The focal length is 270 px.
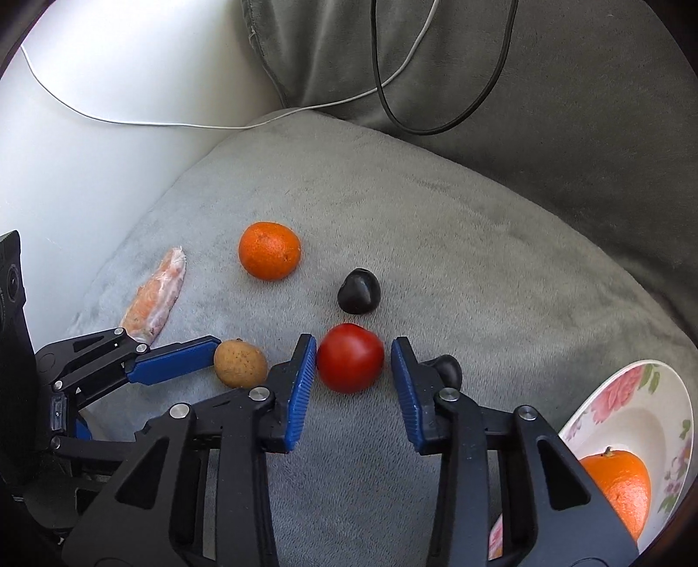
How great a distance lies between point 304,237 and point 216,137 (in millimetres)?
205

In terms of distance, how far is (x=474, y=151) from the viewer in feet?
0.60

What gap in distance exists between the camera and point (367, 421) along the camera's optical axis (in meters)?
0.11

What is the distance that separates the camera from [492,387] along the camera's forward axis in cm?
11.0

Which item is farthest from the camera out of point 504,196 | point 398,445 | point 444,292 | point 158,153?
point 158,153

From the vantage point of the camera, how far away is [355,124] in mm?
221

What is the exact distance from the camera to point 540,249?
5.44 inches

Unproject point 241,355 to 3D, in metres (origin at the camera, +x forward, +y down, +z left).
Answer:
(0.120, 0.039, 0.053)

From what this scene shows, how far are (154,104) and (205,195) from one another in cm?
12.5

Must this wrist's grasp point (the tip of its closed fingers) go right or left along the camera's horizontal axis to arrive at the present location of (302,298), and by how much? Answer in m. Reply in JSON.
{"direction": "left", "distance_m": 0.028}

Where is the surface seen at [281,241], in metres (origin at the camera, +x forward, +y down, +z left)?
(0.142, -0.018, 0.038)

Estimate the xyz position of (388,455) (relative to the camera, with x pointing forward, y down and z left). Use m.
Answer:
(0.104, 0.084, -0.018)

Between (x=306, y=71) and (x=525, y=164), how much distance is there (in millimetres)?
228

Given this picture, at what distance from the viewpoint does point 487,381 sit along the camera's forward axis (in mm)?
112

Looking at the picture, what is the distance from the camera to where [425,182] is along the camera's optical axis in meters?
0.18

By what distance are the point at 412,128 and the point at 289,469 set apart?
0.26 metres

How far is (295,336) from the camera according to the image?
0.14 meters

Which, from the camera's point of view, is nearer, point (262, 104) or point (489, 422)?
point (489, 422)

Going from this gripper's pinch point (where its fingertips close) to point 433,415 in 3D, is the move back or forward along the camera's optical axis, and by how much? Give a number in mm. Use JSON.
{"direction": "back", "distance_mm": 58}

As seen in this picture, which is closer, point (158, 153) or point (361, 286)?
point (361, 286)

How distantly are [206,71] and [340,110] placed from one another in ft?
0.52

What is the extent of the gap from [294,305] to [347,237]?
0.172 ft

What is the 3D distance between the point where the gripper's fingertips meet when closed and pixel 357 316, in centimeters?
1.8

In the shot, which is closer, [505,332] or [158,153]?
[505,332]

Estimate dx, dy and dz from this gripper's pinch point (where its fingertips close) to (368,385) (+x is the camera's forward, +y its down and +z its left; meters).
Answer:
(-0.012, 0.014, -0.007)

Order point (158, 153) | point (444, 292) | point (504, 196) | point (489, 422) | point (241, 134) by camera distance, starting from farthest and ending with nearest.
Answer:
point (241, 134) > point (158, 153) > point (504, 196) > point (444, 292) > point (489, 422)

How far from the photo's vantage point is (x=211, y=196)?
20.9 centimetres
